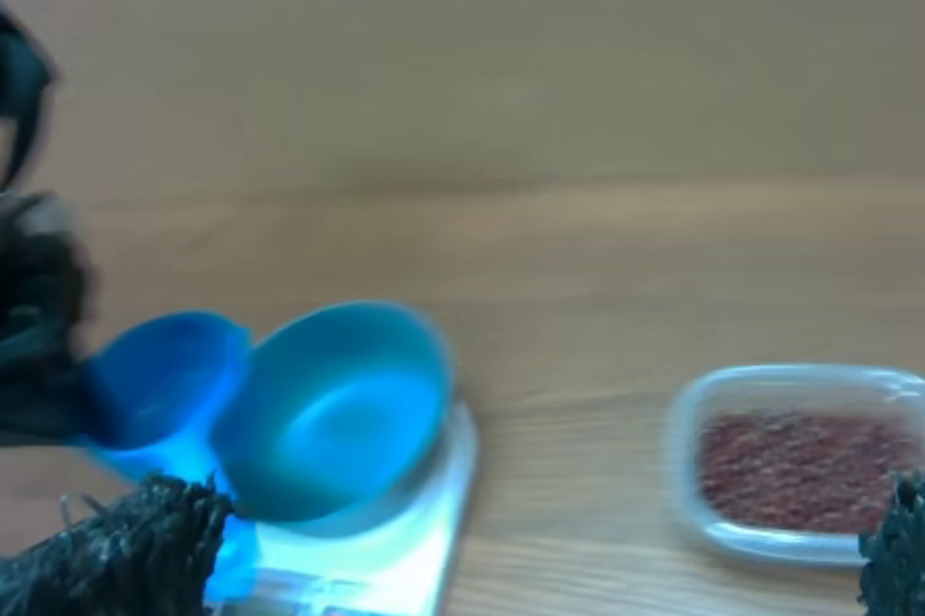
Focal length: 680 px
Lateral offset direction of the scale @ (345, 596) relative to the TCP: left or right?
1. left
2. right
1. left
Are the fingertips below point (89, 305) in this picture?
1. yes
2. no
1. yes
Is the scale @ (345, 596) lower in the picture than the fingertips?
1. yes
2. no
1. yes
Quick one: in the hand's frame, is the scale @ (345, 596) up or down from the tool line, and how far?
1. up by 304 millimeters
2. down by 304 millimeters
2. down by 304 millimeters
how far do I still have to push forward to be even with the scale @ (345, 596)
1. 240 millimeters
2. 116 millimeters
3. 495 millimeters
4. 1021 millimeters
1. 240 millimeters
